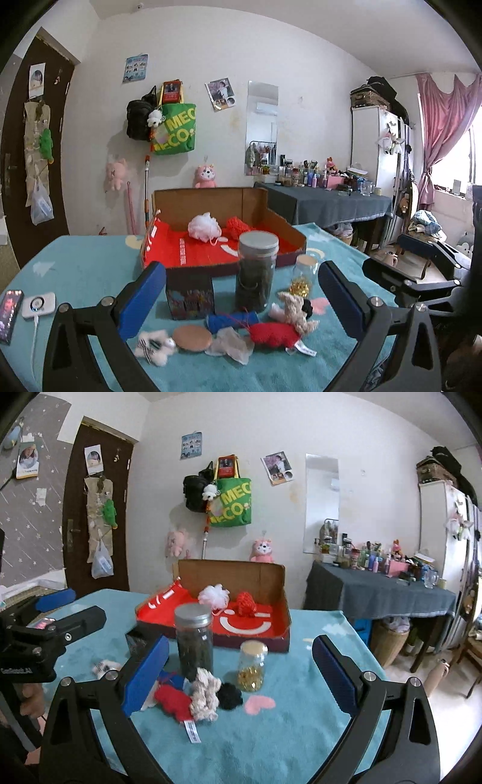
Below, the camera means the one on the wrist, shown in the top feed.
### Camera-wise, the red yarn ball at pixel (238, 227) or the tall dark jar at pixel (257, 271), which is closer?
The tall dark jar.

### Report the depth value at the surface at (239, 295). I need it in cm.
Approx. 26.6 cm.

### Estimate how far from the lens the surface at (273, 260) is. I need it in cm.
Approx. 24.9 cm.

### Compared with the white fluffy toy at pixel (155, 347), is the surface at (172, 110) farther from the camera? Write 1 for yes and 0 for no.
1

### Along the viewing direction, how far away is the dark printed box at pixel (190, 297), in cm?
Approx. 23.1 cm.

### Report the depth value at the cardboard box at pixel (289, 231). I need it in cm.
Approx. 46.4 cm.

